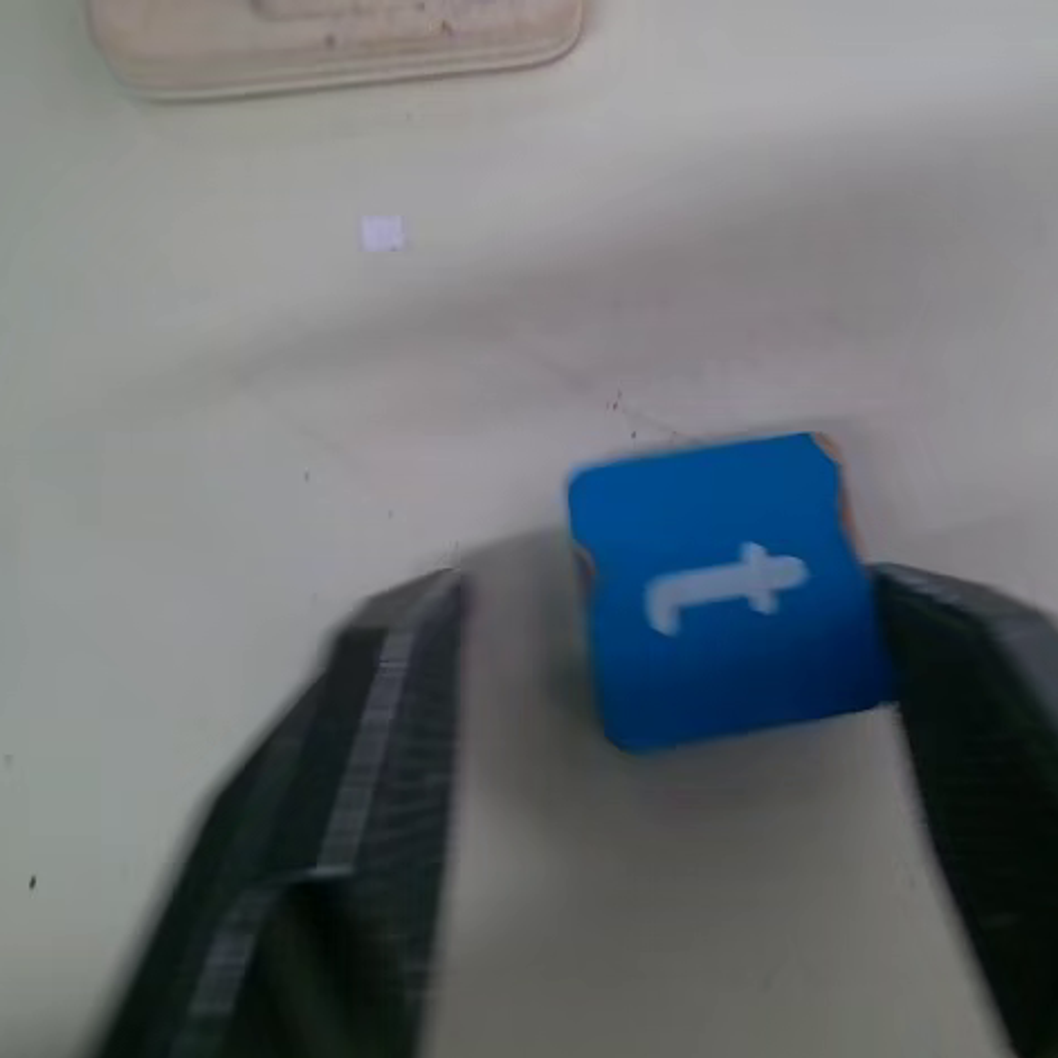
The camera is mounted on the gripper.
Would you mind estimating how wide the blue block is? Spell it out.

Three centimetres

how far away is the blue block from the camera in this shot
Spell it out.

Ten centimetres

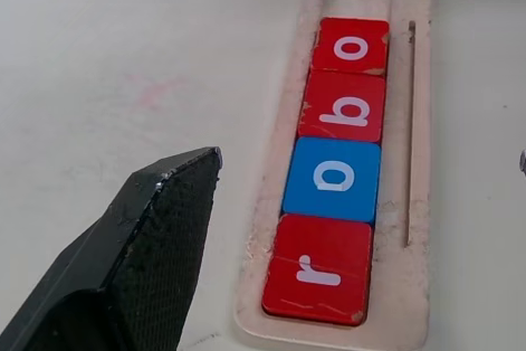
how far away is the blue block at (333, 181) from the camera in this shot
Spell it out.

Fifteen centimetres

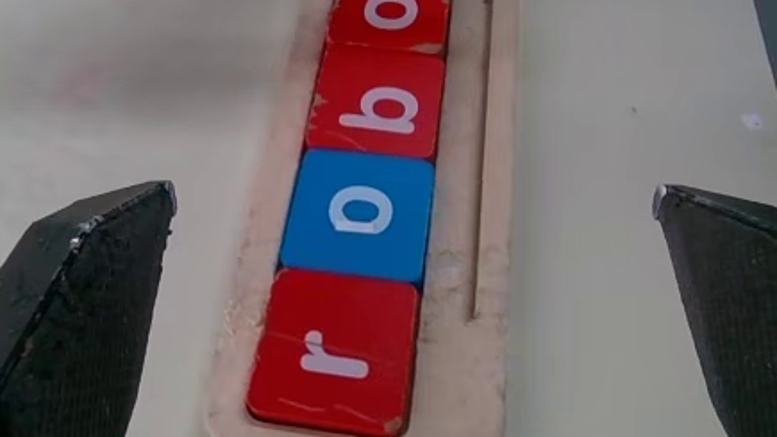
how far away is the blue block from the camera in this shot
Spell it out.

Sixteen centimetres

